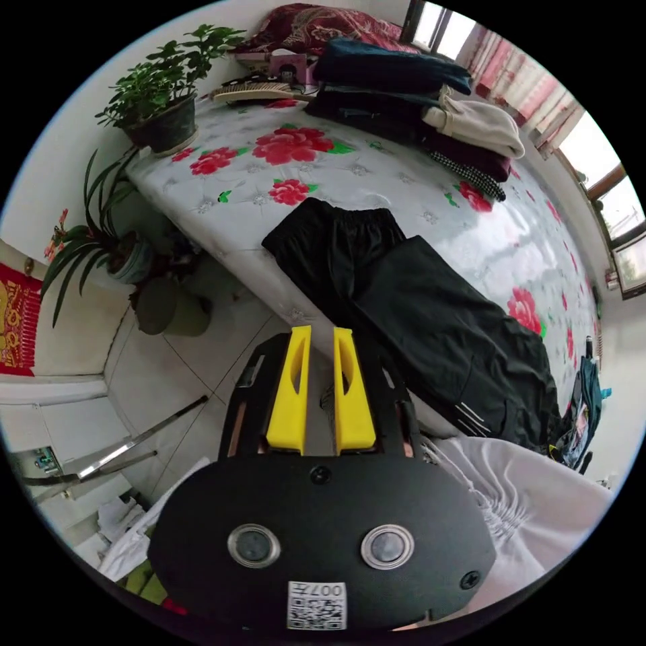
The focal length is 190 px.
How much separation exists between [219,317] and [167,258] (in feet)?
1.716

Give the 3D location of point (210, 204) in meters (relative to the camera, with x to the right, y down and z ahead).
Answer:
(-0.238, -0.258, 0.300)

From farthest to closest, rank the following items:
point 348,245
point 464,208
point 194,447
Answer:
point 194,447
point 464,208
point 348,245

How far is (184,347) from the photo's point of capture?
3.500ft

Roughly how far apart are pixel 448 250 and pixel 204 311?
1.227 metres

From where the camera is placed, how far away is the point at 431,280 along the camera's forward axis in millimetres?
306

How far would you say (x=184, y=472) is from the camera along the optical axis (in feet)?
2.994

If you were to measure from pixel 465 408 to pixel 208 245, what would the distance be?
0.590 m

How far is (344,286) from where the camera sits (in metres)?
0.274

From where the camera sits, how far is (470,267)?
336 millimetres

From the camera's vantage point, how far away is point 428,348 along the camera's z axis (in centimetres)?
28.9

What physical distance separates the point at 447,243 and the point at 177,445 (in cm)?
178.2

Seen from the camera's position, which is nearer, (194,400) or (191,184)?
(191,184)

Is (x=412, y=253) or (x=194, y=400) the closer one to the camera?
(x=412, y=253)

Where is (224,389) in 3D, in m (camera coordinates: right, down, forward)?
(-0.634, 0.379, 1.054)

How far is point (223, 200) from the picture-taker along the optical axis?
0.302 meters

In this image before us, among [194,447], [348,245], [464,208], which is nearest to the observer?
[348,245]

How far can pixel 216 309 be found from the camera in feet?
3.678

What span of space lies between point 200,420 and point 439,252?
1.469m

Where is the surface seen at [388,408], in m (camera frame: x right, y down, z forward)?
(0.026, 0.033, 0.072)

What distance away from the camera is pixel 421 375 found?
0.898ft

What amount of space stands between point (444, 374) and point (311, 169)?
19.46 inches

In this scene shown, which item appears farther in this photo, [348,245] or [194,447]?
[194,447]
